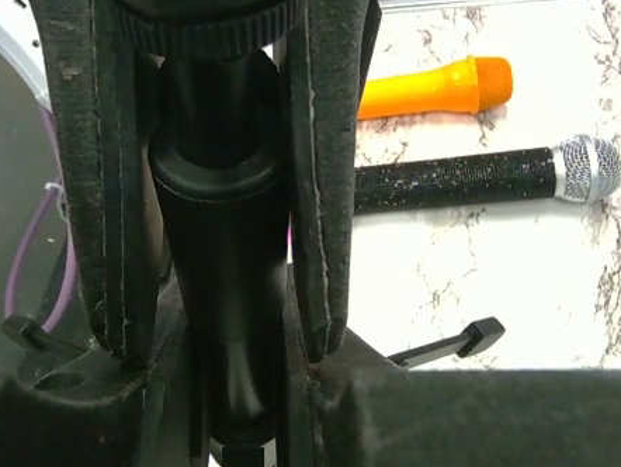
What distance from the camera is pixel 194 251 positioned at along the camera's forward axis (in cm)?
7.9

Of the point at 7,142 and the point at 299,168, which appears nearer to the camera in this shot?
the point at 299,168

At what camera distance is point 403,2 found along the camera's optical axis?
23.93 inches

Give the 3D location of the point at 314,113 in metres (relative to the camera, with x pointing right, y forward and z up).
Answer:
(0.000, 0.068, 0.015)

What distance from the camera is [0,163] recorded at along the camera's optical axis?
564mm

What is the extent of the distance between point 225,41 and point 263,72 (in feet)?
0.059

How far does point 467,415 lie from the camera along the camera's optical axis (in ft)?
0.110

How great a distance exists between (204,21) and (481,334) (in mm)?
358

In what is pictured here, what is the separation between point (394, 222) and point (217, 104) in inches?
15.66

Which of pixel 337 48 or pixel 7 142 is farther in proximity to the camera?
pixel 7 142

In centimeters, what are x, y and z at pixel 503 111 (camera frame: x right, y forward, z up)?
(16.9, 49.2, 10.7)

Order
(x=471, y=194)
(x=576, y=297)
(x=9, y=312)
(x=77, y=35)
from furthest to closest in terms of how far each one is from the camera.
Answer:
(x=9, y=312) → (x=471, y=194) → (x=576, y=297) → (x=77, y=35)

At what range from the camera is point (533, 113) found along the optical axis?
0.487 m

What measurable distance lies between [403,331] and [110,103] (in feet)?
1.197

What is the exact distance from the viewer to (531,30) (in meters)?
0.537

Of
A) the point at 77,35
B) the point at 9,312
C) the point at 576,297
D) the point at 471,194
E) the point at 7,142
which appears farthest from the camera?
the point at 7,142

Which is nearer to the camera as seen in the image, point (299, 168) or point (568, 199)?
point (299, 168)

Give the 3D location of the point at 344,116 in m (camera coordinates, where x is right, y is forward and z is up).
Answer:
(0.004, 0.069, 0.015)

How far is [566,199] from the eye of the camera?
421mm

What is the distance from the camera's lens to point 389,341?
0.406m

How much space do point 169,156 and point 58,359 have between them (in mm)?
424

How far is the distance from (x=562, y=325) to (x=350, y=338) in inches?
13.61

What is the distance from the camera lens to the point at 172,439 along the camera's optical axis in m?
0.068
